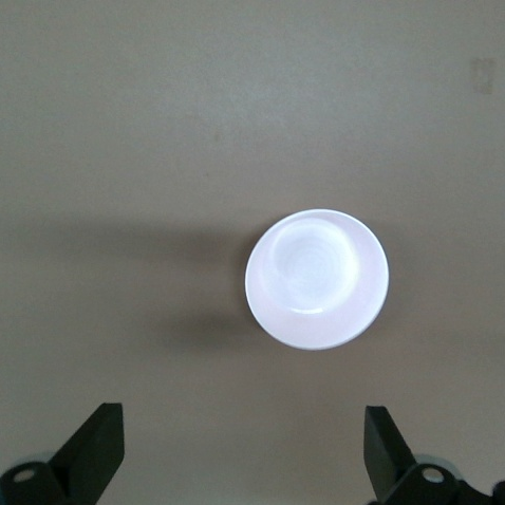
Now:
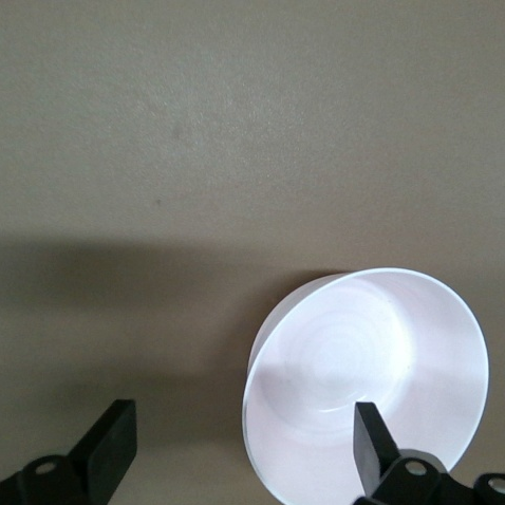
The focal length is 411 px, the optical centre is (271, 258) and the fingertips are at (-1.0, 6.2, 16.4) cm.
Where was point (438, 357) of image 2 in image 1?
[368, 268]
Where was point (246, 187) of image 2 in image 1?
[255, 166]
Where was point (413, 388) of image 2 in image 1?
[357, 286]
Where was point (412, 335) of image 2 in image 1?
[357, 254]
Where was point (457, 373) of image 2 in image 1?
[375, 278]
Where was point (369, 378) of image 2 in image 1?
[331, 280]
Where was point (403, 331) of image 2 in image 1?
[351, 252]
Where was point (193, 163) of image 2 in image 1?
[226, 153]
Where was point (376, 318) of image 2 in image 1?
[334, 243]
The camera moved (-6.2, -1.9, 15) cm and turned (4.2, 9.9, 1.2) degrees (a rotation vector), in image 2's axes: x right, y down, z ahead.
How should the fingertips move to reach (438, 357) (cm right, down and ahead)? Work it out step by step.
In image 1: (368, 268)
Lens distortion: small
With the camera's turn undone = (368, 268) rotated by (-4.2, -9.9, -1.2) degrees = (296, 296)
Disparity in x = 296 - 438 = -142 px
Pixels from centre = 296 - 271 = 25 px
Depth = (focal length · move right - pixels from centre · move ahead) / disparity = (411 · (-6.2) - 25 · 15) / (-142) = (-2548.2 - 375) / (-142) = -2923.2 / (-142) = 20.6 cm
Right of the camera = (x - centre x) · depth / focal length = (438 - 271) · 20.6 / 411 = 8.4 cm
Down from the camera = (y - centre y) · depth / focal length = (357 - 258) · 20.6 / 411 = 5.0 cm
Offset = (right, down, depth) - fingertips = (8.4, 5.0, 20.6) - (-1.0, 6.2, 16.4) = (9.4, -1.2, 4.2) cm
Would closing now pinch that exact spot? no
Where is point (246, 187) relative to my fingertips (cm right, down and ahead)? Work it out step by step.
In image 1: (255, 166)
Lens distortion: small
With the camera's turn undone = (255, 166) rotated by (-4.2, -9.9, -1.2) degrees = (182, 197)
Disparity in x = 182 - 246 = -64 px
Pixels from centre = 182 - 271 = -89 px
Depth = (focal length · move right - pixels from centre · move ahead) / disparity = (411 · (-6.2) - (-89) · 15) / (-64) = (-2548.2 - (-1335)) / (-64) = -1213.2 / (-64) = 19.0 cm
Right of the camera = (x - centre x) · depth / focal length = (246 - 271) · 19.0 / 411 = -1.2 cm
Down from the camera = (y - centre y) · depth / focal length = (187 - 258) · 19.0 / 411 = -3.3 cm
Offset = (right, down, depth) - fingertips = (-1.2, -3.3, 19.0) - (-1.0, 6.2, 16.4) = (-0.2, -9.5, 2.6) cm
Would closing now pinch that exact spot? no
